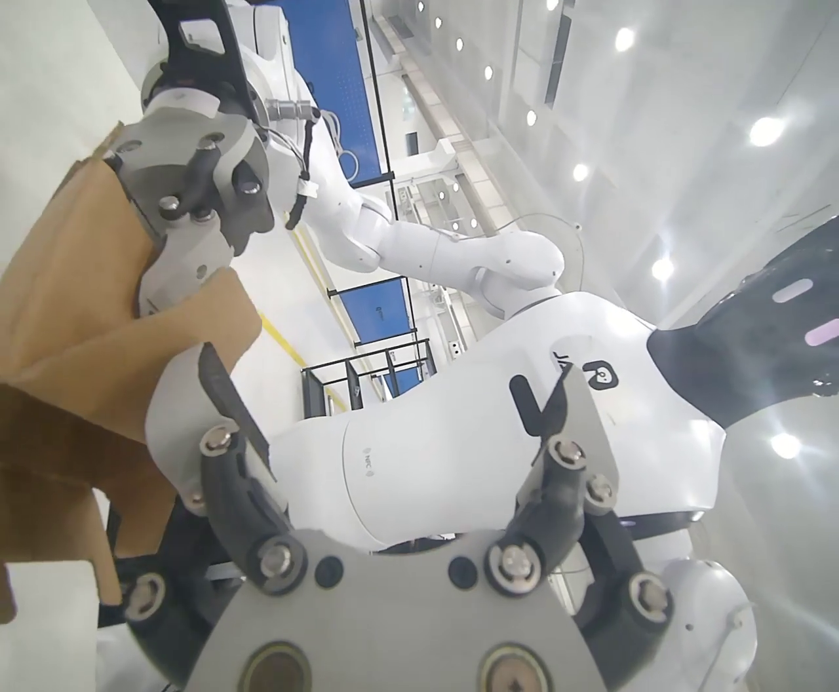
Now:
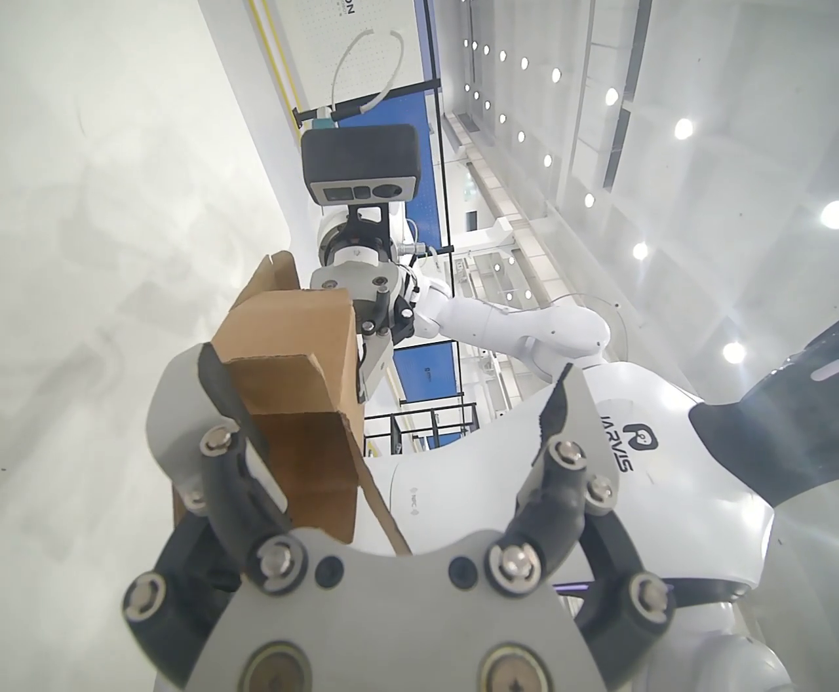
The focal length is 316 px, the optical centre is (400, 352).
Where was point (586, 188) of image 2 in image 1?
[528, 104]
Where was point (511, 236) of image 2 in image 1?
[454, 159]
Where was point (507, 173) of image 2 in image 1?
[446, 87]
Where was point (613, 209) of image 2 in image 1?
[555, 127]
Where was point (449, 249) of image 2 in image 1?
[390, 176]
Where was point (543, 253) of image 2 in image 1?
[487, 179]
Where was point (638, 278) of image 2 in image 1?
[578, 201]
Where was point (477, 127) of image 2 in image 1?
[411, 32]
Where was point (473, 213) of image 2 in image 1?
[413, 135]
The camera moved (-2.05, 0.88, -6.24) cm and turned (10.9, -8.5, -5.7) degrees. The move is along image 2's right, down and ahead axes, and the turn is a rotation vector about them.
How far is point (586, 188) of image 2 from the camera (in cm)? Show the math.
In image 1: (528, 104)
Lens distortion: too large to triangulate
Depth by eye ≈ 465.4 cm
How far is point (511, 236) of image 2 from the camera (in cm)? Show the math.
In image 1: (454, 159)
Lens distortion: small
Without the rotation = (454, 159) rotated by (-10.9, 8.5, 5.7) degrees = (512, 236)
Shift in x = 512 - 511 = 1 px, too small to triangulate
Depth by eye ≈ 600.7 cm
